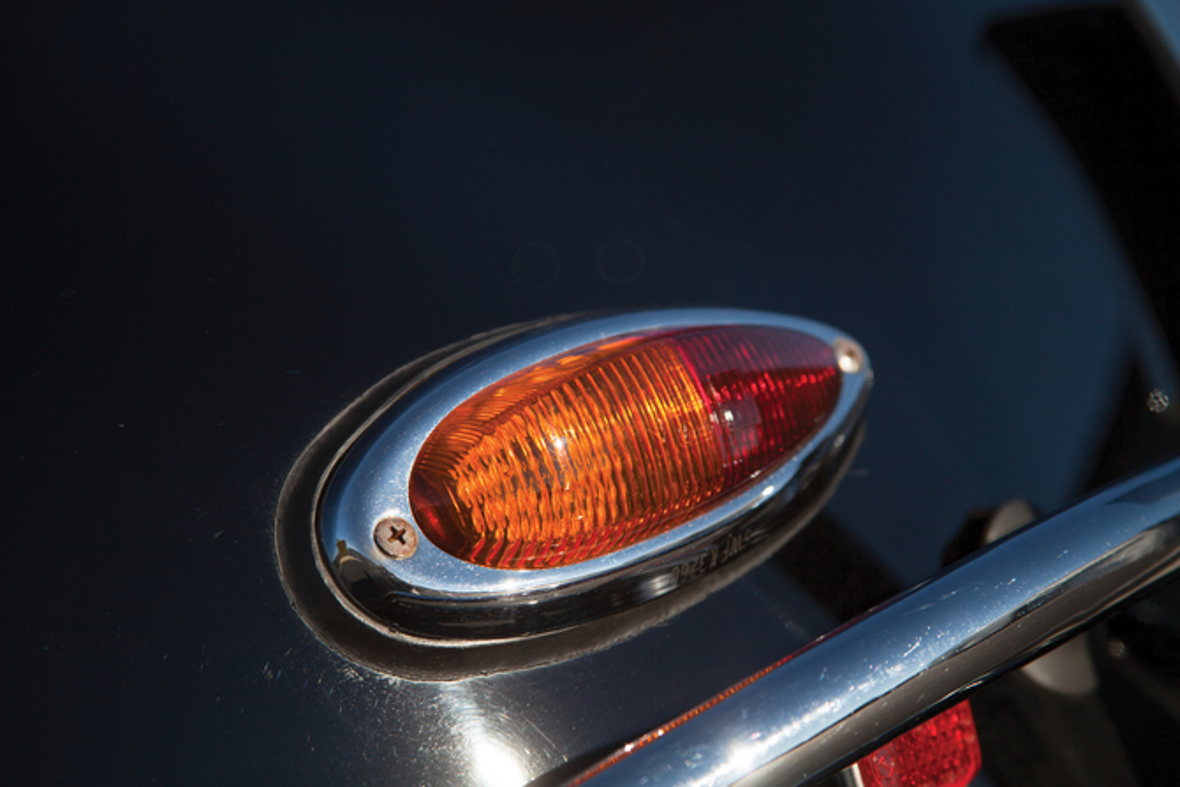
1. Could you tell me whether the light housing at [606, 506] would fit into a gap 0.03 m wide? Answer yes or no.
No
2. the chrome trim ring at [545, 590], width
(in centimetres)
6.9
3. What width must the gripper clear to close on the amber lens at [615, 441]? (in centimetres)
4.9
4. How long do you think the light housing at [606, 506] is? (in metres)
0.143
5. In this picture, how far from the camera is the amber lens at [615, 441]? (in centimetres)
30.7
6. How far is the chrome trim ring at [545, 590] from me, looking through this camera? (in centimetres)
29.7
